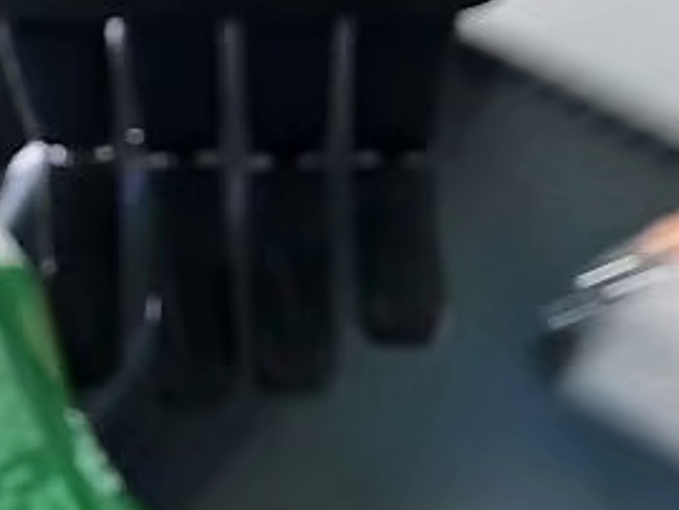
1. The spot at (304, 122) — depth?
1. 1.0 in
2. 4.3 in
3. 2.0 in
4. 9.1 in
2
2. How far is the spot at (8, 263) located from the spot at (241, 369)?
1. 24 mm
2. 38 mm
2
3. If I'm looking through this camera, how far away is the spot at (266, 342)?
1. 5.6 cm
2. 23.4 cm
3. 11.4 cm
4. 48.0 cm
3
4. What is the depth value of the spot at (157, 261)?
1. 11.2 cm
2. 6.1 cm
1
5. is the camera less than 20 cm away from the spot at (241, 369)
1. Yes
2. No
1
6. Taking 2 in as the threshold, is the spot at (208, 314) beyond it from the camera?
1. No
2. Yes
2
